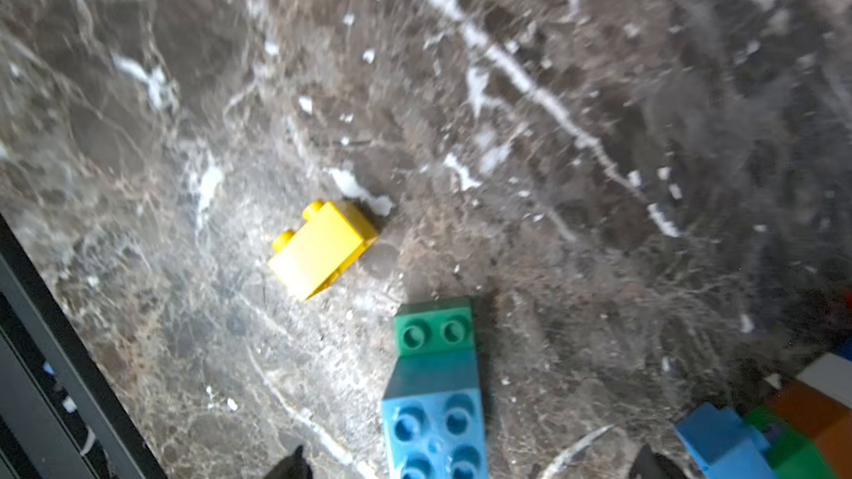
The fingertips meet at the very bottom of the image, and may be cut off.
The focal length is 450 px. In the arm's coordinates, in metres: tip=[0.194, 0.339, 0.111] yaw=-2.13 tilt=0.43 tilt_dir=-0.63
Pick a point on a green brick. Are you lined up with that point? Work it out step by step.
Green brick: pixel (436, 335)
Going straight down, the gripper lands at: (467, 376)
Offset right in the picture ≈ -0.011 m
Offset up in the picture ≈ 0.004 m
Picture right, in the arm's axes = (cos(yaw), sin(yaw)) = (cos(-2.13), sin(-2.13)) = (-0.531, -0.848)
Picture up, in the arm's axes = (-sin(yaw), cos(yaw)) = (0.848, -0.531)
Move = offset right × picture right + offset up × picture up = -0.011 × (-0.531, -0.848) + 0.004 × (0.848, -0.531) = (0.009, 0.007) m
New position = tip + move = (0.194, 0.339) + (0.009, 0.007) = (0.203, 0.346) m
Length of the move = √(0.009² + 0.007²) = 0.011 m
Lined up (within 0.02 m)? 0.011 < 0.02, so yes
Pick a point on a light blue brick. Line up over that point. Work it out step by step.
Light blue brick: pixel (438, 446)
Going straight down, the gripper lands at: (467, 376)
Offset right in the picture ≈ -0.009 m
Offset up in the picture ≈ -0.018 m
Picture right, in the arm's axes = (cos(yaw), sin(yaw)) = (cos(-2.13), sin(-2.13)) = (-0.531, -0.848)
Picture up, in the arm's axes = (-sin(yaw), cos(yaw)) = (0.848, -0.531)
Move = offset right × picture right + offset up × picture up = -0.009 × (-0.531, -0.848) + (-0.018) × (0.848, -0.531) = (-0.010, 0.017) m
New position = tip + move = (0.194, 0.339) + (-0.010, 0.017) = (0.184, 0.356) m
Length of the move = √((-0.010)² + 0.017²) = 0.01972 m
Lined up before moving (within 0.02 m)? 0.01972 < 0.02, so yes
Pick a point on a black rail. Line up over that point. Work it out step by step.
Black rail: pixel (0, 290)
Going straight down, the gripper lands at: (467, 376)
Offset right in the picture ≈ -0.203 m
Offset up in the picture ≈ 0.017 m
Picture right, in the arm's axes = (cos(yaw), sin(yaw)) = (cos(-2.13), sin(-2.13)) = (-0.531, -0.848)
Picture up, in the arm's axes = (-sin(yaw), cos(yaw)) = (0.848, -0.531)
Move = offset right × picture right + offset up × picture up = -0.203 × (-0.531, -0.848) + 0.017 × (0.848, -0.531) = (0.122, 0.163) m
New position = tip + move = (0.194, 0.339) + (0.122, 0.163) = (0.316, 0.502) m
Length of the move = √(0.122² + 0.163²) = 0.204 m
Lined up before moving (within 0.02 m)? 0.204 ≥ 0.02, so no
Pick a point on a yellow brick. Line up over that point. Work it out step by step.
Yellow brick: pixel (321, 247)
Going straight down, the gripper lands at: (467, 376)
Offset right in the picture ≈ -0.053 m
Offset up in the picture ≈ 0.038 m
Picture right, in the arm's axes = (cos(yaw), sin(yaw)) = (cos(-2.13), sin(-2.13)) = (-0.531, -0.848)
Picture up, in the arm's axes = (-sin(yaw), cos(yaw)) = (0.848, -0.531)
Move = offset right × picture right + offset up × picture up = -0.053 × (-0.531, -0.848) + 0.038 × (0.848, -0.531) = (0.060, 0.025) m
New position = tip + move = (0.194, 0.339) + (0.060, 0.025) = (0.254, 0.364) m
Length of the move = √(0.060² + 0.025²) = 0.065 m
Lined up before moving (within 0.02 m)? 0.065 ≥ 0.02, so no
